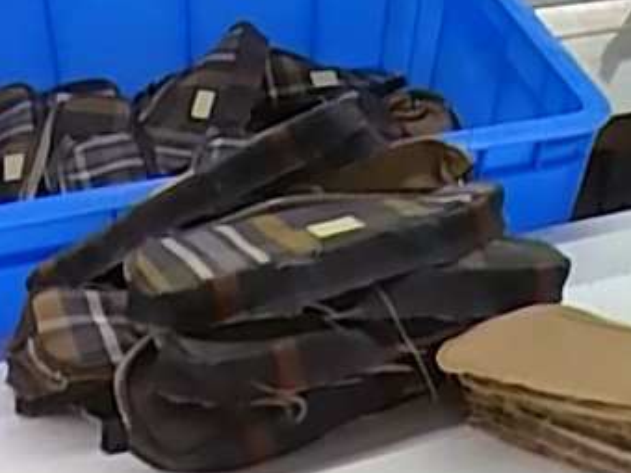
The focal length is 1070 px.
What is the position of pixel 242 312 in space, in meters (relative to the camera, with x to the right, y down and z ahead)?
(-0.031, 0.032, 0.457)

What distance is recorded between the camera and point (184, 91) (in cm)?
84.8

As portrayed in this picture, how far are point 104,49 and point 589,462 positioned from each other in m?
0.646

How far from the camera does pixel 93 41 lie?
0.936 meters

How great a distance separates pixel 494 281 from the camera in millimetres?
491

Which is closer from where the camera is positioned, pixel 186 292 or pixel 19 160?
pixel 186 292

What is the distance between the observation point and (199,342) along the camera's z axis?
0.454 metres

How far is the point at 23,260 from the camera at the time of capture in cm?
59.5

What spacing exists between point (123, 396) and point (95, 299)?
65mm

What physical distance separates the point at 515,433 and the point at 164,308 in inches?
6.22

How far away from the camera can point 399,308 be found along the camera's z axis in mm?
472

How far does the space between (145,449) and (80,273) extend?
0.119 meters

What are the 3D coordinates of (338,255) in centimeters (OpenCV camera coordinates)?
(1.0, 0.8, 47.4)

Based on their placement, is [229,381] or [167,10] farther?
[167,10]

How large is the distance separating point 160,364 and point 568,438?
17.2cm

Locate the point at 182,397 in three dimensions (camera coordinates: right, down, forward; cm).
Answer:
(-5.5, 6.7, 44.8)

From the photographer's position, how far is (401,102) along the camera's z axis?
851mm

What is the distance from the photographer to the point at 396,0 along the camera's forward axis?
90.5 cm

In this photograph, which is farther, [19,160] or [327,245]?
[19,160]

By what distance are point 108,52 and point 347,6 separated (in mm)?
214

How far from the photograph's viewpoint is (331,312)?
0.464m

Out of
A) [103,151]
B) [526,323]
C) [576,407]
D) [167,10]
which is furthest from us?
[167,10]

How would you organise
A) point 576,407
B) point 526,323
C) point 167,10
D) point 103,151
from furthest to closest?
point 167,10 → point 103,151 → point 526,323 → point 576,407
